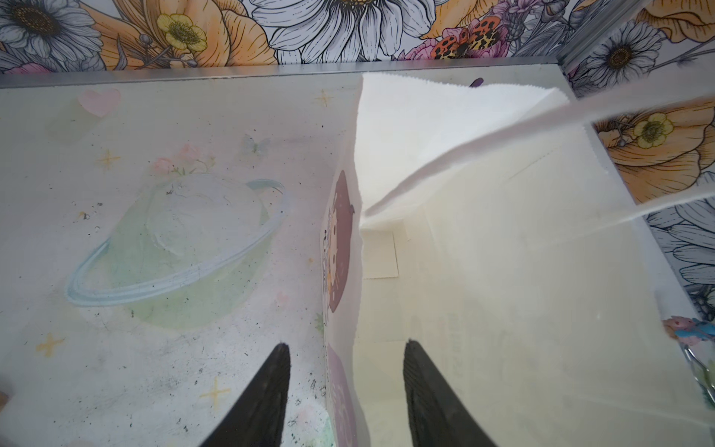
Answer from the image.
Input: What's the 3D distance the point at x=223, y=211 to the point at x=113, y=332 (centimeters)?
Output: 17.6 cm.
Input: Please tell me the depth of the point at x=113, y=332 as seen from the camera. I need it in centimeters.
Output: 29.0 cm.
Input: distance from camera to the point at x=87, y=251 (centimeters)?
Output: 31.0 cm.
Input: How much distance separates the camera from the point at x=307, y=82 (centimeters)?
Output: 45.0 cm.
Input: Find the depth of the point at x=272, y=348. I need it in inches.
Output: 12.3 in.
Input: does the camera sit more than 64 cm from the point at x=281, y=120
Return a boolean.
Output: False
